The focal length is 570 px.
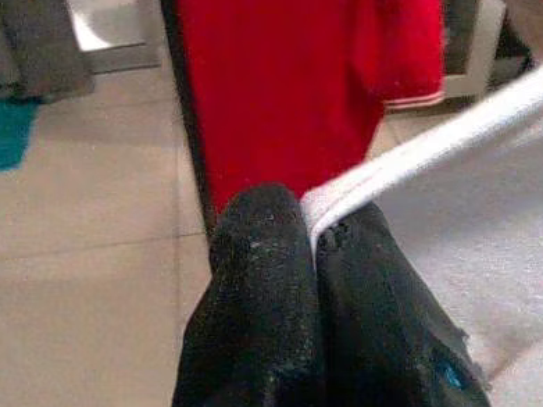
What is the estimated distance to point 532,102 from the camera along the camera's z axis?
74mm

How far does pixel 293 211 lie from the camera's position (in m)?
0.078

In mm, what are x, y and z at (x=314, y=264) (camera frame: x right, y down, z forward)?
(6, 8, 74)

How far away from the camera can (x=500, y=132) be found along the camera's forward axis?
0.255 ft

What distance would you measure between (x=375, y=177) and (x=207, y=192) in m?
0.746

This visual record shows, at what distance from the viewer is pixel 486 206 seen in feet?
0.330

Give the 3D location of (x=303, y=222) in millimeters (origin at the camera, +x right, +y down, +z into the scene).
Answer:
(4, 3, 78)

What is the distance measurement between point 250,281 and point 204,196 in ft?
2.512

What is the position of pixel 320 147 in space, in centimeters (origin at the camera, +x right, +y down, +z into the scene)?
(6.3, -7.2, 73.2)

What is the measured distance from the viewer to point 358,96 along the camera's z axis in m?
0.642

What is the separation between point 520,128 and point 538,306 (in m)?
0.047

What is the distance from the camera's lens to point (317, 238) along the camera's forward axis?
0.256ft

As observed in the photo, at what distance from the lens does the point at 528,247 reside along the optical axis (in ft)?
0.352

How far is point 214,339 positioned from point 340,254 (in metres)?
0.020

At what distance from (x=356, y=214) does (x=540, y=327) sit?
57 millimetres

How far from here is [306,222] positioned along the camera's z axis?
7.9cm

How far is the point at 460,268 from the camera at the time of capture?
0.349 feet
